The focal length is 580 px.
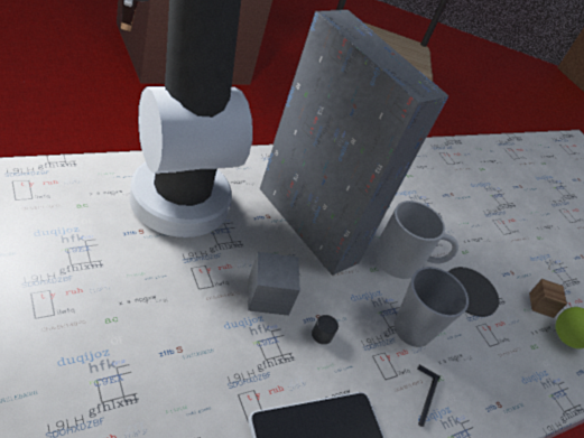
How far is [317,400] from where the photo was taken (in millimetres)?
678

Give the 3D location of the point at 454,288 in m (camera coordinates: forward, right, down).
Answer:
(0.765, 0.217, 0.093)

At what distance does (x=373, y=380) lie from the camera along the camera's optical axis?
0.726 m

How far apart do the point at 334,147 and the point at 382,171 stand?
8.6cm

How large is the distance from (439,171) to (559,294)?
324mm

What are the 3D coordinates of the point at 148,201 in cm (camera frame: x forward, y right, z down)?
(78.8, -18.9, -2.4)

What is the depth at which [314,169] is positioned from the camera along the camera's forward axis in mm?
794

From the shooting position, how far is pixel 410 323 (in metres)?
0.749

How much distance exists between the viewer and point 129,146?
215.7 centimetres

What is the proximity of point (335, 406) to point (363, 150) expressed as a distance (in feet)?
1.000

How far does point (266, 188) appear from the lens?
0.899 m

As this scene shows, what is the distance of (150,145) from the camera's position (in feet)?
2.414

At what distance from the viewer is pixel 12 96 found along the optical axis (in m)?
2.174

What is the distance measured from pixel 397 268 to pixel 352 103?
27.1cm

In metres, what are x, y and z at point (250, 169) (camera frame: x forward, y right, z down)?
(0.942, -0.066, -0.080)

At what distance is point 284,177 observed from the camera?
854mm

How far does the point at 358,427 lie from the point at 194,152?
1.234 ft
